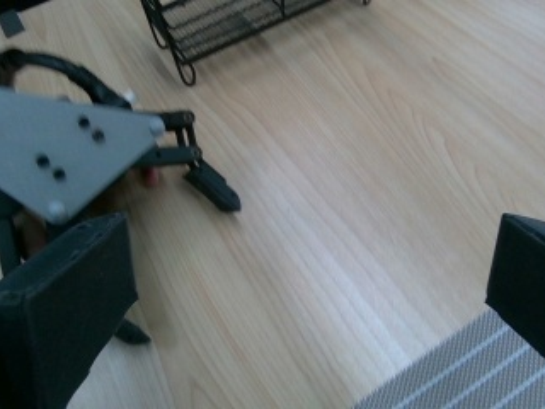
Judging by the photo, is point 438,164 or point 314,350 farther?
point 438,164

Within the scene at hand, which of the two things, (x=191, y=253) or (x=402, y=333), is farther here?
(x=191, y=253)

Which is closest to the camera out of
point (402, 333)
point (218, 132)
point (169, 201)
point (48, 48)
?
point (402, 333)

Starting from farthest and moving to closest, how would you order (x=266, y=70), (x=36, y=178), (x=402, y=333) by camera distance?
1. (x=266, y=70)
2. (x=402, y=333)
3. (x=36, y=178)

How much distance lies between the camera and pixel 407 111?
290 millimetres

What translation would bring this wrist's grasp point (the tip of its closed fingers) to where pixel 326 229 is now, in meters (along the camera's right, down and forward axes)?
(0.026, 0.010, 0.136)

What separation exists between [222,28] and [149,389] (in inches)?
12.46

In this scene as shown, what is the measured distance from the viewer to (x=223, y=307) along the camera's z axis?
0.229 m

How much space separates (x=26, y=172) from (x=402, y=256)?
204 mm

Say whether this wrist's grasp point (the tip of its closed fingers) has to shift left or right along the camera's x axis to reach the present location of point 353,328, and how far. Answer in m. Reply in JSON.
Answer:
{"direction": "right", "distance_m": 0.037}

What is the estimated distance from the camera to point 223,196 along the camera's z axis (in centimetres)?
24.7

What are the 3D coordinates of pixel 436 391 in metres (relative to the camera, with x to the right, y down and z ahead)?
(0.088, 0.099, 0.195)

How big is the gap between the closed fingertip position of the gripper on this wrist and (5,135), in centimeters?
12.0

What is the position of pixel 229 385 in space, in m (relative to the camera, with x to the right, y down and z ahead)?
(-0.024, 0.102, 0.207)

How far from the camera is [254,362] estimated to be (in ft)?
0.695

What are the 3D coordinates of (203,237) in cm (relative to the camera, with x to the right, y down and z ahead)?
(-4.7, 2.3, 25.4)

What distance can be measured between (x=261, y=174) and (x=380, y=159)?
0.088m

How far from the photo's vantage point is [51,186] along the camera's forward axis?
14.6 cm

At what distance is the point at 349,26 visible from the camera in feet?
1.137

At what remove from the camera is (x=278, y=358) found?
0.694 ft

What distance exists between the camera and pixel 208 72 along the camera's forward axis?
33.5cm

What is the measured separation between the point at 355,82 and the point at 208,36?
5.95 inches

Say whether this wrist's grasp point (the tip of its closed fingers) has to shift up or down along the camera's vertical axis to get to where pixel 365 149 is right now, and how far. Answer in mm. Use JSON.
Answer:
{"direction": "up", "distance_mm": 48}

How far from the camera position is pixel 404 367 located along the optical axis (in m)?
0.202

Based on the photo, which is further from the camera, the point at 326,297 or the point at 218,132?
the point at 218,132

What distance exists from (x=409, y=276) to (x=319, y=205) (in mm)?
75

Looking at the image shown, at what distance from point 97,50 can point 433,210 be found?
343 millimetres
